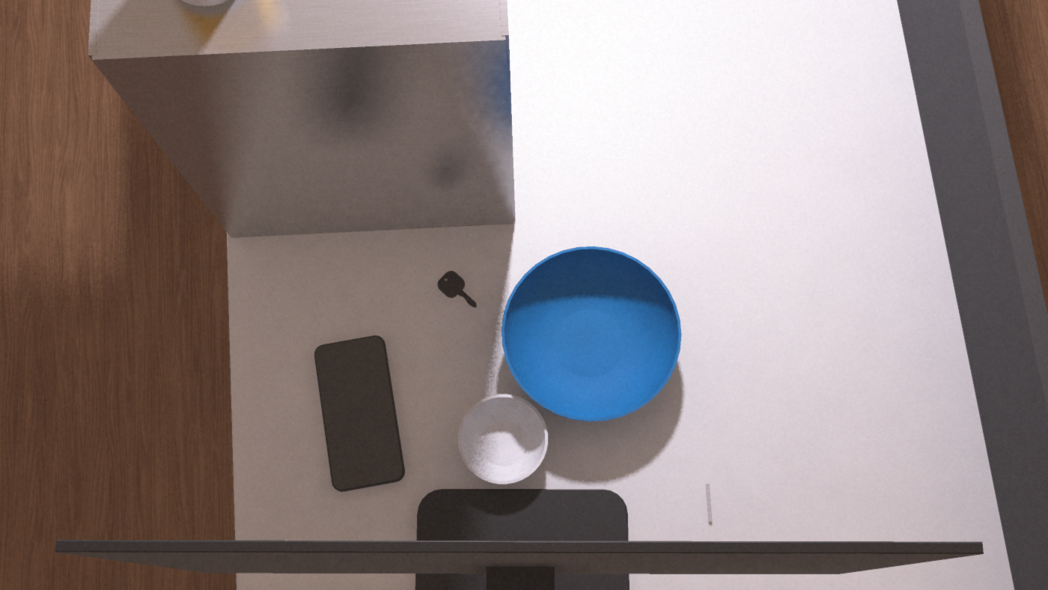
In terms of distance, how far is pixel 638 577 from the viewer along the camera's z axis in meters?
1.210

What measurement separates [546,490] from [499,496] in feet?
0.164

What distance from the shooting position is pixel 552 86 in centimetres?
135.8

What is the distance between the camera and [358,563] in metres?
0.924

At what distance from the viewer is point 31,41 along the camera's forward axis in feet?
6.729

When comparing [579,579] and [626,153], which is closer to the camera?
[579,579]

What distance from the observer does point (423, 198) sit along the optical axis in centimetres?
122.1

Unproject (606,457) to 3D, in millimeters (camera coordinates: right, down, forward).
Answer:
(88, 172, 1244)

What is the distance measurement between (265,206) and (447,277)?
21.2cm

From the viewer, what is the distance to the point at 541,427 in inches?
48.19

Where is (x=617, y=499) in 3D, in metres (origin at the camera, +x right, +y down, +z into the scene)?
(0.098, 0.214, 1.222)

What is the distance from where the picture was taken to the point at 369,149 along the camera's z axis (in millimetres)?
1087

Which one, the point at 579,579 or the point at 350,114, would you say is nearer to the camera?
the point at 350,114

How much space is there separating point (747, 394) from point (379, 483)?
40.5 cm

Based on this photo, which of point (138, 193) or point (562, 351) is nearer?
point (562, 351)

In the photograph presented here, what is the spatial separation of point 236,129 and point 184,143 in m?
0.058

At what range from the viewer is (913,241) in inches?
51.42
